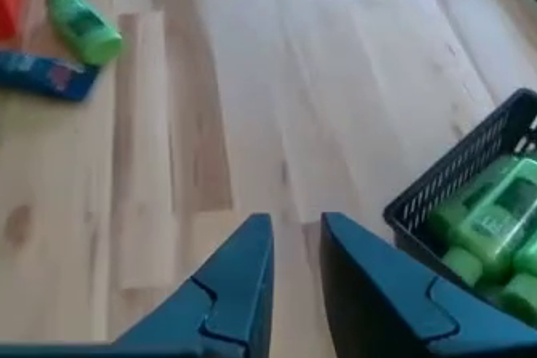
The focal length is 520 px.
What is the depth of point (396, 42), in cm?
47.1
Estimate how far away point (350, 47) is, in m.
0.469
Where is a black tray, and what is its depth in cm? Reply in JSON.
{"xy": [532, 214], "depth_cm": 30.8}
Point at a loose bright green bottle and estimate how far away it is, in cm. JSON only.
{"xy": [85, 24], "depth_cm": 45.5}
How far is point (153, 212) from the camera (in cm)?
36.7
